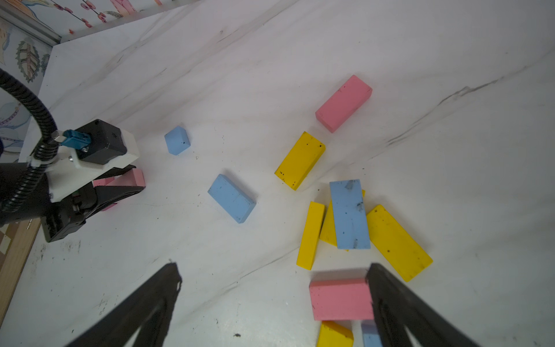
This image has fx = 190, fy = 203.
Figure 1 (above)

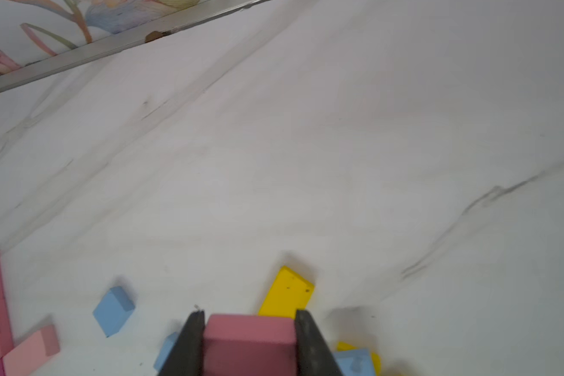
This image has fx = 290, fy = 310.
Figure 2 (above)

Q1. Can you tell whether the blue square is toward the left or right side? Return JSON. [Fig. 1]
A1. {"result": "left"}

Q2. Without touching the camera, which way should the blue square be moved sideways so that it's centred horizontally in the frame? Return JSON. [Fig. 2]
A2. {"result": "right"}

